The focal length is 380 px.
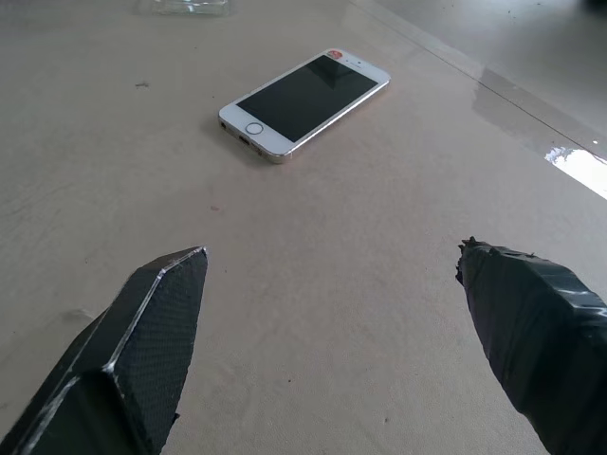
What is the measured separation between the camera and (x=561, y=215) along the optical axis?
0.657 ft

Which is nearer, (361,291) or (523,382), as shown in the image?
(523,382)

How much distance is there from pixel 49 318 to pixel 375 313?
13.9 centimetres

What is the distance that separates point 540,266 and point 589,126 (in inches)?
9.47

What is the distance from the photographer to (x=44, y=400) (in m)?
0.054

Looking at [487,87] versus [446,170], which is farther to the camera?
[487,87]

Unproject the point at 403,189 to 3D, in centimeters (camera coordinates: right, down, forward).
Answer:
(5.8, -2.1, 20.8)

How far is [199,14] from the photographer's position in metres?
0.312

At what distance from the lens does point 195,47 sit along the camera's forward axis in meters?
0.281

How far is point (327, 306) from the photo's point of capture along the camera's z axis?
16.6 centimetres

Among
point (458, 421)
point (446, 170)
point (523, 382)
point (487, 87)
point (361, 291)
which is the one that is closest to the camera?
point (523, 382)

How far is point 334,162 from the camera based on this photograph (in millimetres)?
219

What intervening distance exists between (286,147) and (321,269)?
0.262ft

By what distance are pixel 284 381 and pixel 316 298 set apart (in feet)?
0.127

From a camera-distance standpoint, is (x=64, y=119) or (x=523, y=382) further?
(x=64, y=119)

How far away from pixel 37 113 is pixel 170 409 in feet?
0.765

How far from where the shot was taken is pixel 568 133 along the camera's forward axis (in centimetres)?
24.3

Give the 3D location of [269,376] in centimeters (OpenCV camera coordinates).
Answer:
(-1.1, 5.9, 14.6)

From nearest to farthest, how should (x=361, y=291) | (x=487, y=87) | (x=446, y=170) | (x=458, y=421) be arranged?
(x=458, y=421) → (x=361, y=291) → (x=446, y=170) → (x=487, y=87)

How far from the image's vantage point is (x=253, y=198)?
201mm

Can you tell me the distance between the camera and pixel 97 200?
0.194m

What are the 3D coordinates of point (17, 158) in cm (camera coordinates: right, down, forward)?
(-15.7, -3.8, 20.7)

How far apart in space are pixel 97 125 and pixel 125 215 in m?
0.075
